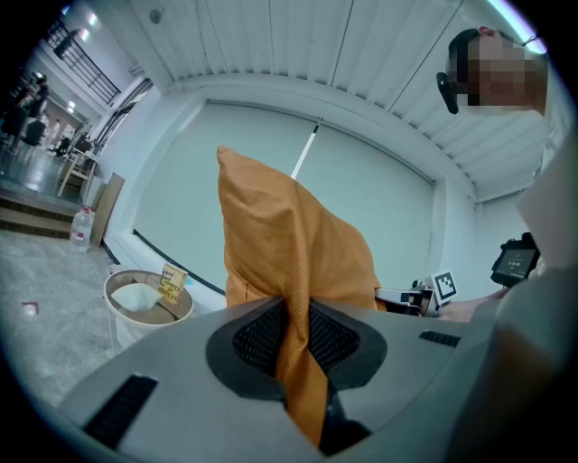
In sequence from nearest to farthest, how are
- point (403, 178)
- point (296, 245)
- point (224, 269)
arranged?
point (296, 245) < point (224, 269) < point (403, 178)

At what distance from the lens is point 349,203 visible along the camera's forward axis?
1223mm

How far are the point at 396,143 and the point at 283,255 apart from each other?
1913 mm

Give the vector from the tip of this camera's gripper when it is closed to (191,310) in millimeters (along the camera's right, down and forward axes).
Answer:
(-626, 461, 571)

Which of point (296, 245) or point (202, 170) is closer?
point (296, 245)

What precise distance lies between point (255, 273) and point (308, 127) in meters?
1.723

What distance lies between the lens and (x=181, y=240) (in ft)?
3.798

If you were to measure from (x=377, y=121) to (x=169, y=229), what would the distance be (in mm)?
2499

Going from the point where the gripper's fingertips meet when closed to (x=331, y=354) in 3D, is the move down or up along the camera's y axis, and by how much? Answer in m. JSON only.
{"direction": "down", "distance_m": 0.027}

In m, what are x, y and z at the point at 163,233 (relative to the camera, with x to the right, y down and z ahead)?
(-1.348, 0.042, 1.160)

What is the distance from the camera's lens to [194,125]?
1.333m

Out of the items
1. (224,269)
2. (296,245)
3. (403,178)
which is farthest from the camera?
(403,178)

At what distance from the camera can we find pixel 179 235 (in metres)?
1.162

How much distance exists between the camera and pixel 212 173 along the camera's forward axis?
1.243 m

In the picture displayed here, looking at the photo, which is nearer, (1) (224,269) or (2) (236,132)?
(1) (224,269)

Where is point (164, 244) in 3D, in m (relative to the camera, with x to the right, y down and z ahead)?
(-1.324, 0.158, 1.149)

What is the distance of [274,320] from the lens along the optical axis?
0.093 meters

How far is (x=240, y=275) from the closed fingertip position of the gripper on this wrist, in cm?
5.4

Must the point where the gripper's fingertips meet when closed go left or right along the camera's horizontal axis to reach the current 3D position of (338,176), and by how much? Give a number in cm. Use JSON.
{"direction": "right", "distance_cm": 47.6}

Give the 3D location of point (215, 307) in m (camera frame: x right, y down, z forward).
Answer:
(-0.591, 0.626, 0.926)

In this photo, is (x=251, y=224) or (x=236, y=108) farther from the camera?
(x=236, y=108)

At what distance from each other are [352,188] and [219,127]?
1715mm

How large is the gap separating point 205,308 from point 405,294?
1.218 m

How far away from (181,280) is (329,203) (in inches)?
50.26

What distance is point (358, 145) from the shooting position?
1308 mm

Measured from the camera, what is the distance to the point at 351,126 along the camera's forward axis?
1.245 m

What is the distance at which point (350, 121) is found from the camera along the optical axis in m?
1.205
